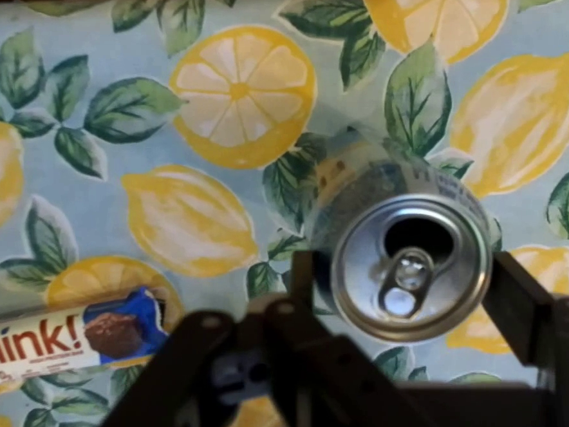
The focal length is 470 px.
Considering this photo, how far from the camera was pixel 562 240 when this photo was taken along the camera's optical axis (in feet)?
0.883

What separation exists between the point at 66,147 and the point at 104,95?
3.7cm

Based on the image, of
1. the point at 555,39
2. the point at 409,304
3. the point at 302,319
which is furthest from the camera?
the point at 555,39

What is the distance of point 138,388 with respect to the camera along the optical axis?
9.3 cm

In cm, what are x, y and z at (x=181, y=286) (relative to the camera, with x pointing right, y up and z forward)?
(-6.2, -4.4, 29.0)

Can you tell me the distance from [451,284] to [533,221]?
5.82 inches

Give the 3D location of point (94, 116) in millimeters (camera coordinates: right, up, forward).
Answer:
(-102, 53, 264)

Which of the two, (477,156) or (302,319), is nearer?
(302,319)

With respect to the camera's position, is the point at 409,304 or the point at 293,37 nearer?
the point at 409,304

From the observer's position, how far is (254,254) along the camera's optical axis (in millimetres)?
282

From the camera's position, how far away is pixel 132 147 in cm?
26.8

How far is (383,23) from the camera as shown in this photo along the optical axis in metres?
0.242

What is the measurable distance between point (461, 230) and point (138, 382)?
104 mm

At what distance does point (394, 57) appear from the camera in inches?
9.71

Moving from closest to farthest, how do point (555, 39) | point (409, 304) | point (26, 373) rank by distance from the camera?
point (409, 304)
point (555, 39)
point (26, 373)

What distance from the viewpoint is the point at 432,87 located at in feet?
0.820

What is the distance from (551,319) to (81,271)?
0.845 feet

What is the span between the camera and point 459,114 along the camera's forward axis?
0.253 m

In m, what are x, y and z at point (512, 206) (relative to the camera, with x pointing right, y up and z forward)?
(0.132, 0.004, 0.265)

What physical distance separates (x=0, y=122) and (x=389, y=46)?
0.213 meters

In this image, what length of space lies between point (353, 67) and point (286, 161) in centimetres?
6.2

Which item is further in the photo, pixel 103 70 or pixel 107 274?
pixel 107 274

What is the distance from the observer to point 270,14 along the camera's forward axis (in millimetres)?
245
